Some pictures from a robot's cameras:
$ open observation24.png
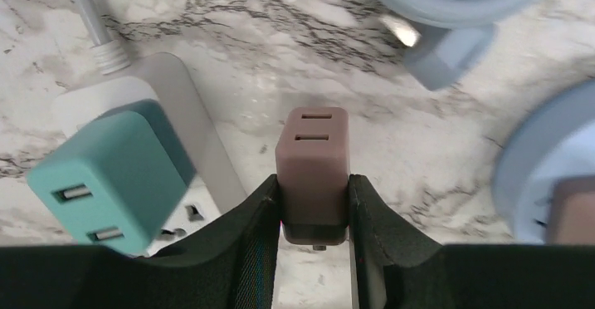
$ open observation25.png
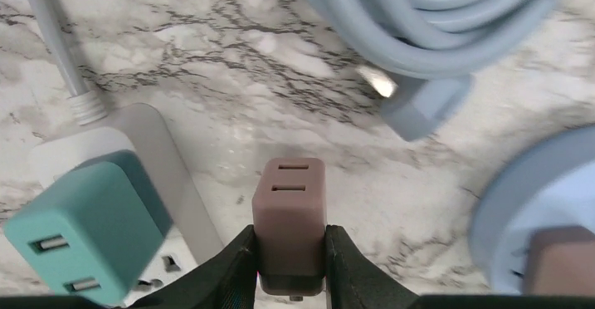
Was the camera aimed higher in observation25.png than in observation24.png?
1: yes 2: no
1
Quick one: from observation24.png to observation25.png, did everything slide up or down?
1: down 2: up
1
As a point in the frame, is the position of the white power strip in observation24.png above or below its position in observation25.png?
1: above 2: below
1
